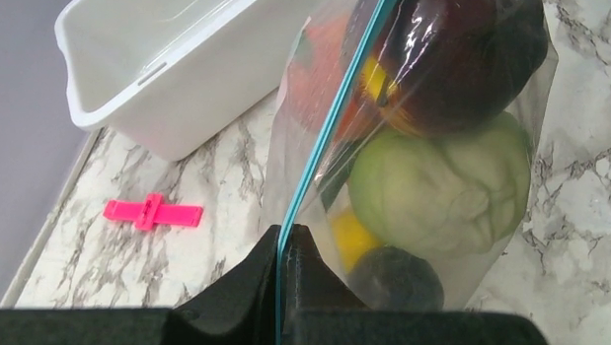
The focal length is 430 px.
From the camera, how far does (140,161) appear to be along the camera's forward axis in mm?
625

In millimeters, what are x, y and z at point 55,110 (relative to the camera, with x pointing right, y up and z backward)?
(-403, 99, -688)

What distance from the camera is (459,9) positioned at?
16.1cm

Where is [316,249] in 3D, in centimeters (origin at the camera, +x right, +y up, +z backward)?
(0.3, -2.1, -11.6)

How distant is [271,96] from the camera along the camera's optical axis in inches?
22.58

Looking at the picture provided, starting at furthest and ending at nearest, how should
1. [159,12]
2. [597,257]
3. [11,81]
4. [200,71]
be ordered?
[159,12] > [11,81] > [200,71] > [597,257]

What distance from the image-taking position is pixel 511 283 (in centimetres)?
34.7

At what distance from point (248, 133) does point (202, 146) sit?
0.07 meters

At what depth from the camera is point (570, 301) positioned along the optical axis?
32.4cm

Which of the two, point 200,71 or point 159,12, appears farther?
point 159,12

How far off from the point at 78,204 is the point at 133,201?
0.12 meters

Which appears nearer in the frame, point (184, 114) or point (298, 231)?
point (298, 231)

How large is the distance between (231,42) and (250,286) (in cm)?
42.4

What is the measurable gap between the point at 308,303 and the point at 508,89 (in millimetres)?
136

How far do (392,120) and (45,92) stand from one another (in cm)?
68.2

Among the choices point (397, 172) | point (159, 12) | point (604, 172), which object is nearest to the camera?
point (397, 172)

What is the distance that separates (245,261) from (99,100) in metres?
0.50

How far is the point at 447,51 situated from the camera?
0.524 feet

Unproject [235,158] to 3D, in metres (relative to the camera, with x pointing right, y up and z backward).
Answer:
(-0.090, 0.018, -0.548)

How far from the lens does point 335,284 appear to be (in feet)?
0.30

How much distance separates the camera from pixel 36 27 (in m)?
0.66

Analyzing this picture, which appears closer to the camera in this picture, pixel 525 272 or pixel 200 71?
pixel 525 272

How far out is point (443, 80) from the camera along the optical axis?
6.36 inches
